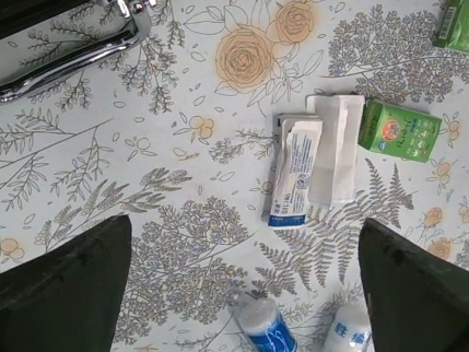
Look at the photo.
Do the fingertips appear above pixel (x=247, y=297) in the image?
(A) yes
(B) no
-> (A)
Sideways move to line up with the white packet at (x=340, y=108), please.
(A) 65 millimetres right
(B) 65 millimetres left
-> (A)
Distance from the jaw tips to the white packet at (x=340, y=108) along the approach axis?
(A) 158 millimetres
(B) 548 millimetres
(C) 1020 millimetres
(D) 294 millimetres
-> (A)
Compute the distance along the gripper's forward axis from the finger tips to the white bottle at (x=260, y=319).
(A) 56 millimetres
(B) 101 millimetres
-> (A)
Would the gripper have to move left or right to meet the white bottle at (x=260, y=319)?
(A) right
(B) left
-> (A)
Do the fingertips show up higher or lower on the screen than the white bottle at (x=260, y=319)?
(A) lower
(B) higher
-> (B)
